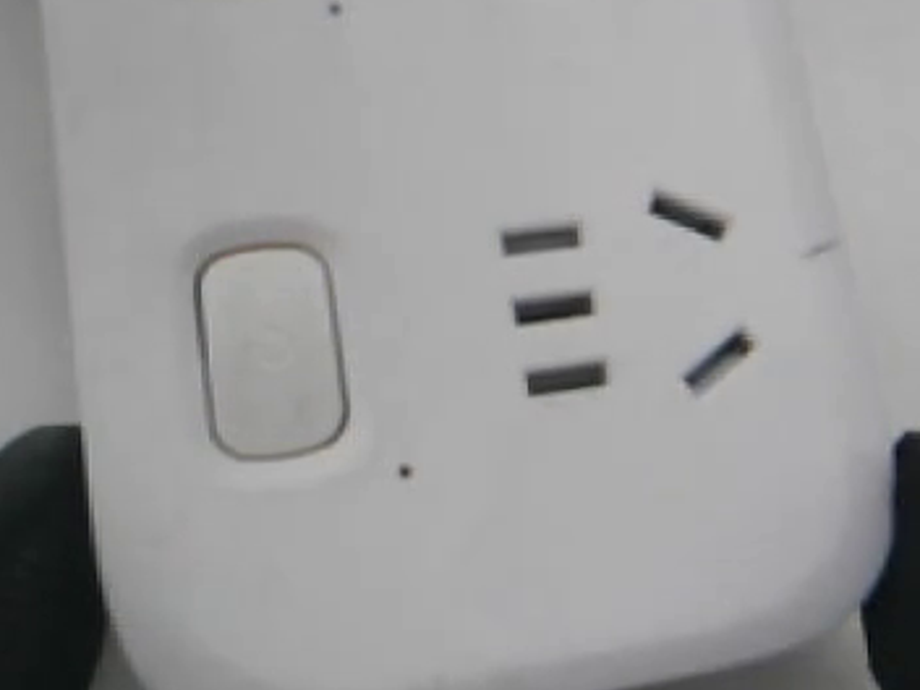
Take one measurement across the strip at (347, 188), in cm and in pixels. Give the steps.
Real span ≈ 6.4 cm
Edges: (65, 220), (810, 137)
Span in the image = √((810 - 65)² + (220 - 137)²) = 750 px
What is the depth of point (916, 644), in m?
0.112
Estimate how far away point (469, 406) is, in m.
0.101
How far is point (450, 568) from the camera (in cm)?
9.6
